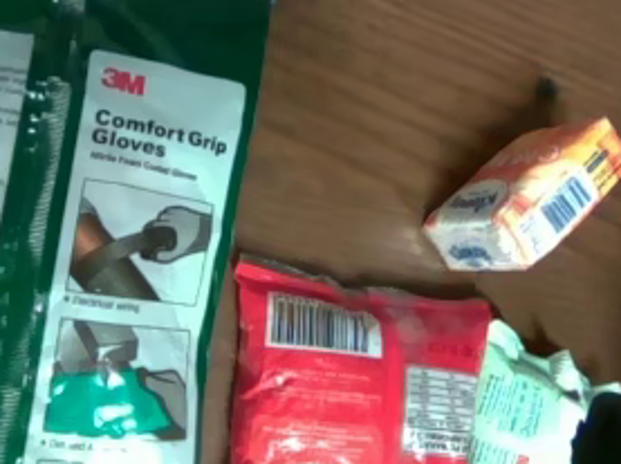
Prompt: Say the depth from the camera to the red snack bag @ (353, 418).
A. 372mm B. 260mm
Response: B

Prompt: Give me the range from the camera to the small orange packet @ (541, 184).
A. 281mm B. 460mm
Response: A

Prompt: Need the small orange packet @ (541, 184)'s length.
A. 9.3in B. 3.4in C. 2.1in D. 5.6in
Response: B

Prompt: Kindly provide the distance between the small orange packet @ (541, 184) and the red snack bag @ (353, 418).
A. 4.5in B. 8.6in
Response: A

